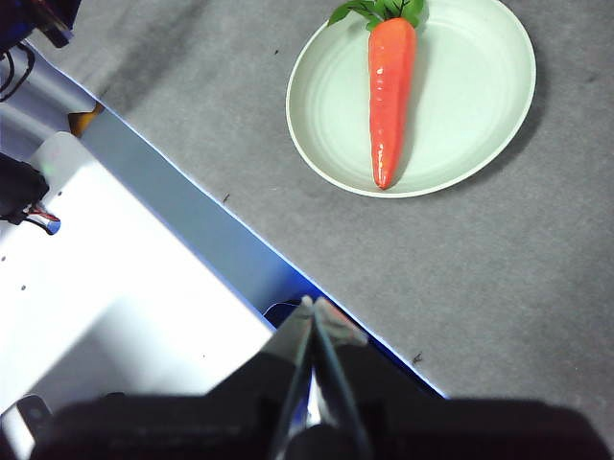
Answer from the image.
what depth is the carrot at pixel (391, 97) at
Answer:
345 mm
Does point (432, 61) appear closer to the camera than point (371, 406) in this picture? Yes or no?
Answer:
no
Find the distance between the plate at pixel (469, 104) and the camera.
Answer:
352 mm
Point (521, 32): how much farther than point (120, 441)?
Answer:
280 mm
